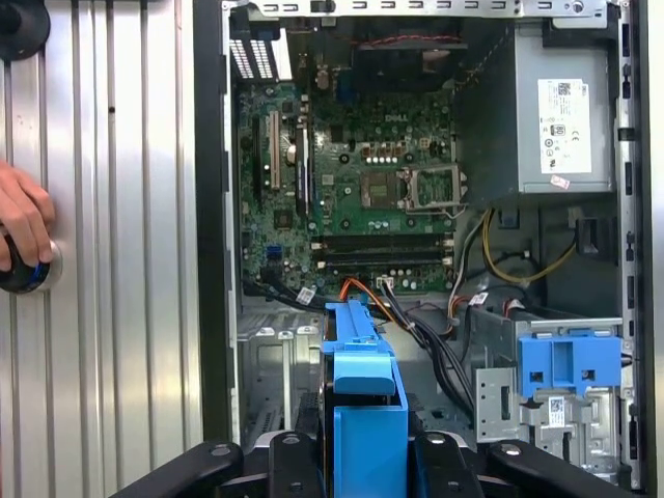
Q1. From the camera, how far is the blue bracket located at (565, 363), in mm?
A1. 331mm.

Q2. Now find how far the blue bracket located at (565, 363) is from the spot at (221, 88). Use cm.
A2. roughly 35.1cm

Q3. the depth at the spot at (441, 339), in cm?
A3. 41.4cm or so.

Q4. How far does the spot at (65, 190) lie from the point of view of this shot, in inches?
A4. About 19.0in.

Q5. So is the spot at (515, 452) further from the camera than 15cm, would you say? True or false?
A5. False

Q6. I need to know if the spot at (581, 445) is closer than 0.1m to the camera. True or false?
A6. False

